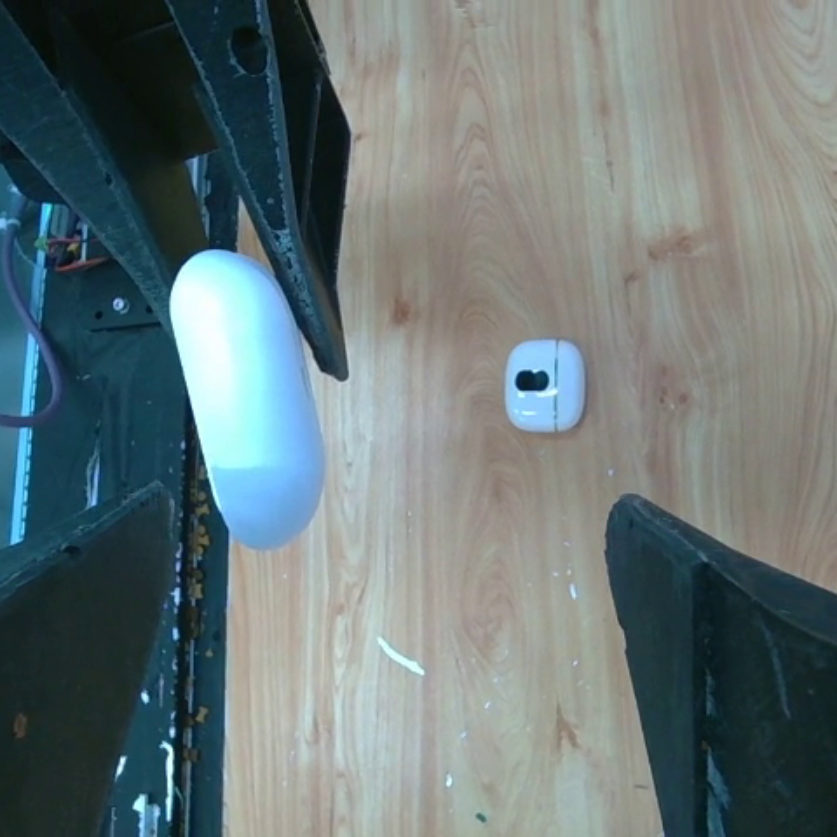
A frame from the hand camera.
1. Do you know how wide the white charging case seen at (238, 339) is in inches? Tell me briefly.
Roughly 1.0 in.
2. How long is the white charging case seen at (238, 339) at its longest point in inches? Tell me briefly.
Estimated 2.5 in.
